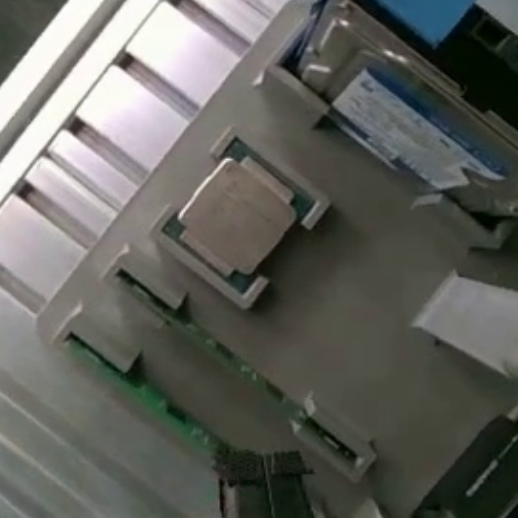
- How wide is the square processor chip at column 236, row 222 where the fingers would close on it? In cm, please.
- roughly 4.4 centimetres
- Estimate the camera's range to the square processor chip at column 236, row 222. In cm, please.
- 34.4 centimetres from the camera.
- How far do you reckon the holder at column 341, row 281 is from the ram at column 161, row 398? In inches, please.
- The distance is about 3.9 inches.
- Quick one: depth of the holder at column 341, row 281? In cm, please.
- 35.6 centimetres or so.
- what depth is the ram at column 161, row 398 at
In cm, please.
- Roughly 34.6 centimetres from the viewpoint.
